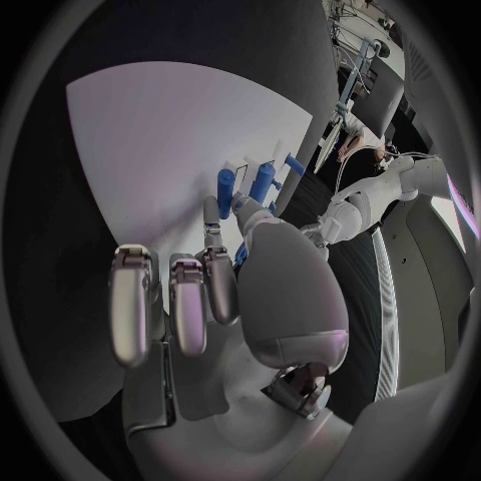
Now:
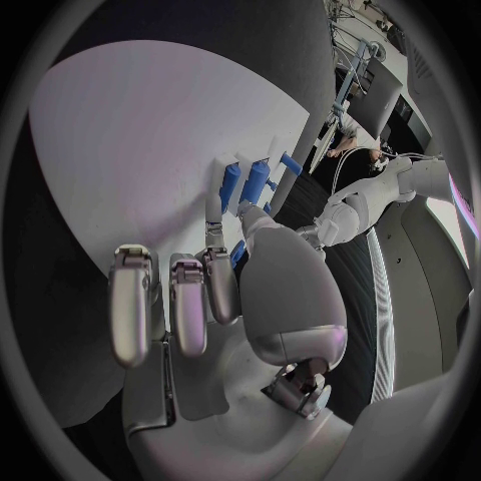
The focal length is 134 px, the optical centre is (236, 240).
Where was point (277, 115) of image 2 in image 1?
[281, 121]
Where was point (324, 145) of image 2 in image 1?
[329, 145]
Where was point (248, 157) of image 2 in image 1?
[255, 160]
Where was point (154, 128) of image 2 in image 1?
[179, 136]
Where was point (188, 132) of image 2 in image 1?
[206, 140]
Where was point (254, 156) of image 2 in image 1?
[261, 159]
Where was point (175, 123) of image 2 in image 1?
[196, 132]
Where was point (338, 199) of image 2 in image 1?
[340, 198]
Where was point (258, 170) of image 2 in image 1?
[264, 172]
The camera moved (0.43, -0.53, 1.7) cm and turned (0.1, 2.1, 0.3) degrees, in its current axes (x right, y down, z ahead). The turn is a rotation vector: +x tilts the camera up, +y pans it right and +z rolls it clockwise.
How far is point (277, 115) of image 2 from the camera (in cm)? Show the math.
Match in image 1: (281, 121)
Lens distortion: too large to triangulate
Depth: about 14.5 cm
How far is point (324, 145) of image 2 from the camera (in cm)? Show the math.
Match in image 1: (329, 145)
Lens distortion: too large to triangulate
Depth: about 118.6 cm
